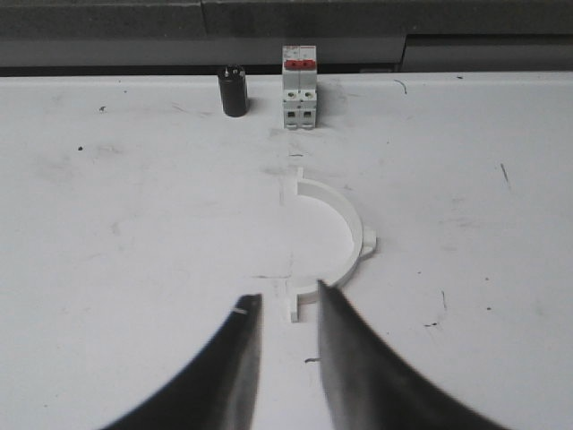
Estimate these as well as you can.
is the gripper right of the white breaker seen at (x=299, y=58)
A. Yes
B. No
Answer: B
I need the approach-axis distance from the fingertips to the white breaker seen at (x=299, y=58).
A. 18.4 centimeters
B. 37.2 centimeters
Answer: B
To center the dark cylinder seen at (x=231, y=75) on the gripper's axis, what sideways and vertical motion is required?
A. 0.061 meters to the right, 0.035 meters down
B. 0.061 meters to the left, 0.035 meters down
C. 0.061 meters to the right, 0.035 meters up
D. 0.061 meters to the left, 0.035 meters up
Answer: D
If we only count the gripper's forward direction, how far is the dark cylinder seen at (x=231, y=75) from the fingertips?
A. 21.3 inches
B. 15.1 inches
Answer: B
